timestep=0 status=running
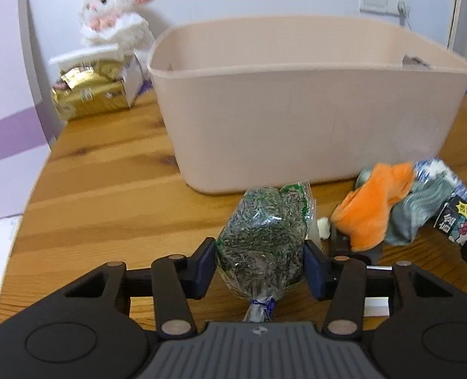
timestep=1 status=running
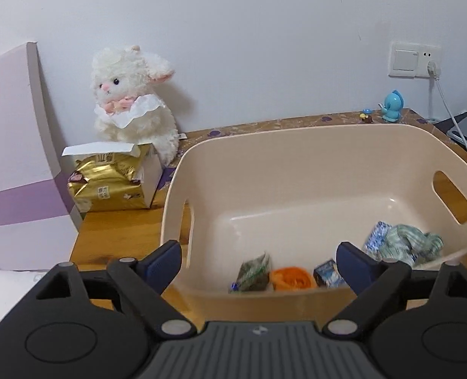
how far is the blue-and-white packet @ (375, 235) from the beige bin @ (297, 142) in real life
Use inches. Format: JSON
{"value_in": 5.6}
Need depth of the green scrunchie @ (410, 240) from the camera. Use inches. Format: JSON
{"value_in": 9.9}
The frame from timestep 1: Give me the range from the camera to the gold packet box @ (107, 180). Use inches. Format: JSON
{"value_in": 16.0}
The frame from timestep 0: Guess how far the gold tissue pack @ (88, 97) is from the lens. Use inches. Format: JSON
{"value_in": 15.0}
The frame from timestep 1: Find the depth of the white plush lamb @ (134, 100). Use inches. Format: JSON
{"value_in": 17.8}
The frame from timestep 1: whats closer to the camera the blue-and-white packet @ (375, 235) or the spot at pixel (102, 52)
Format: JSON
{"value": "blue-and-white packet @ (375, 235)"}
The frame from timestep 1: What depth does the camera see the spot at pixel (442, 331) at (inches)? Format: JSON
{"value_in": 1.9}
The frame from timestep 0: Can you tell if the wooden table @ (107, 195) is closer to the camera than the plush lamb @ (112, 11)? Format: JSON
{"value": true}
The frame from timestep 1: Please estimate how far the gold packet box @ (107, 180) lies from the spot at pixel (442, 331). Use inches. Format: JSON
{"value_in": 17.2}
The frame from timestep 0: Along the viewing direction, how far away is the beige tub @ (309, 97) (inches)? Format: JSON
{"value_in": 6.8}
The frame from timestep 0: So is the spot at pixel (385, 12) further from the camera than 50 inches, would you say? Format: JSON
{"value": false}
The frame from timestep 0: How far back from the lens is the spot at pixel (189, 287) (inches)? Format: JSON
{"value_in": 3.9}
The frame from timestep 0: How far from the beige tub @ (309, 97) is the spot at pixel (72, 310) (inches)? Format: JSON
{"value_in": 6.8}
